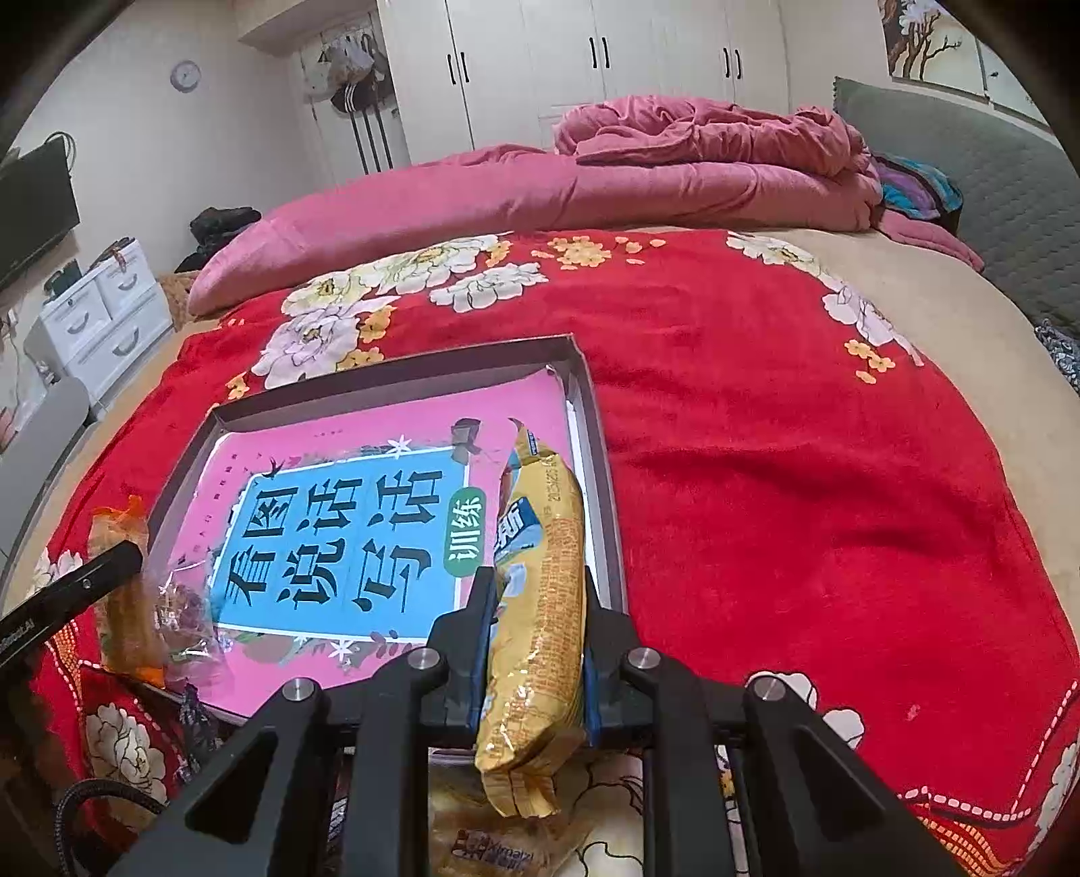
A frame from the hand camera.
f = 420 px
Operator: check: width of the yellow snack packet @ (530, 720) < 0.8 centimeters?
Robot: No.
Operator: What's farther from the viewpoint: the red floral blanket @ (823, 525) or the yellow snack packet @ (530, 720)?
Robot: The red floral blanket.
